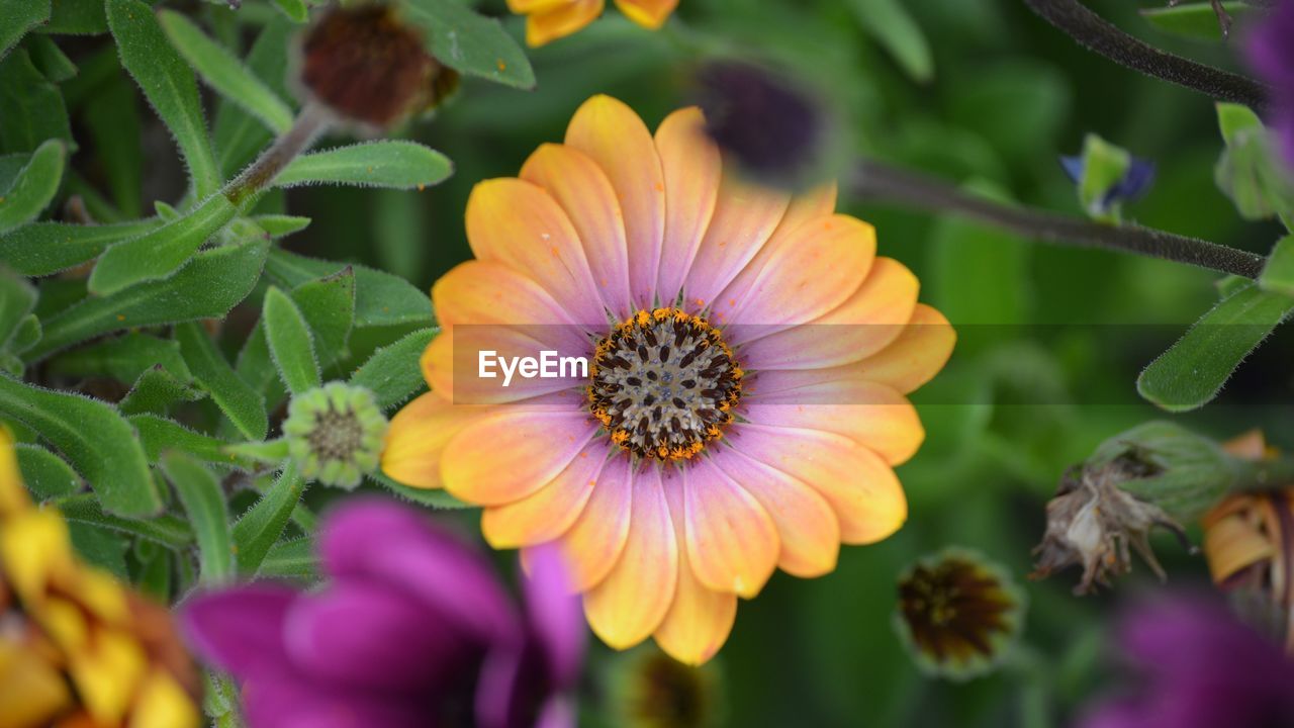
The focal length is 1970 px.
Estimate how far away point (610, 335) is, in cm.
21.0
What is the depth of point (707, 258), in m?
0.206
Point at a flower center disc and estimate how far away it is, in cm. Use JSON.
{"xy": [664, 383], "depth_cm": 21.2}
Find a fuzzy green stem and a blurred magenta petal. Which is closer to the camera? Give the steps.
Fuzzy green stem: at (1048, 224), depth ≈ 18.6 cm
Blurred magenta petal: at (416, 565), depth ≈ 15.4 cm
Compare the depths: 15.4 < 18.6
Answer: blurred magenta petal
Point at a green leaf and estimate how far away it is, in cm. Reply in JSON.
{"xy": [162, 297], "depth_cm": 19.9}
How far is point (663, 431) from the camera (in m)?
0.210
